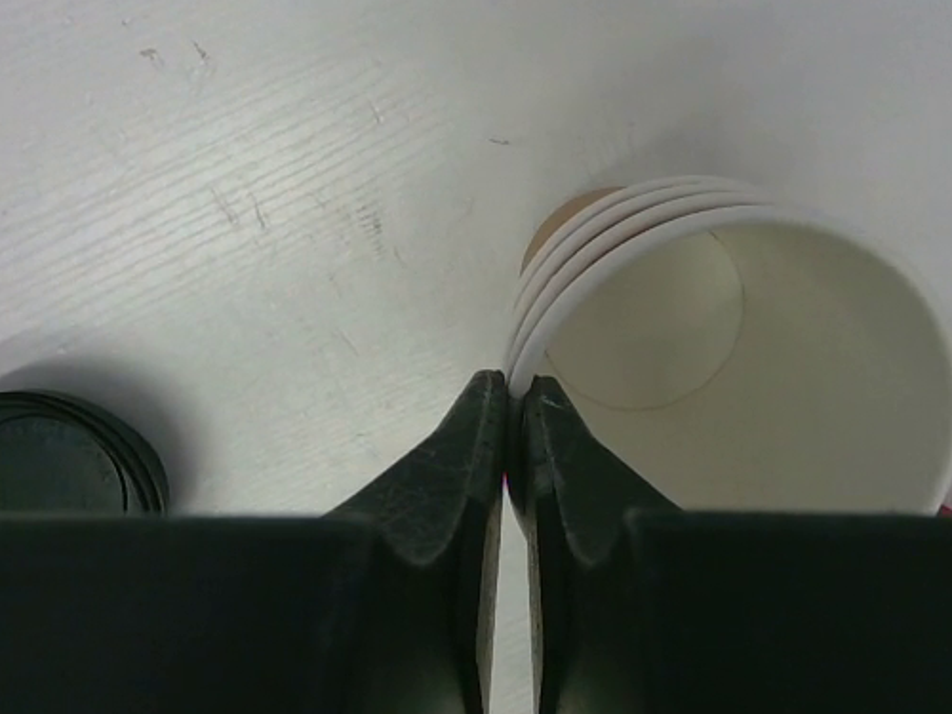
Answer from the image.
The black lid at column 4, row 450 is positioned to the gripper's left.
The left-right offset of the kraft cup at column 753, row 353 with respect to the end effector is 6.5cm right.
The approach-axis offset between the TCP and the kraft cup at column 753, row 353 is 3.8cm.
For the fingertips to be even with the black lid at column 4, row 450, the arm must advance 4.3cm.
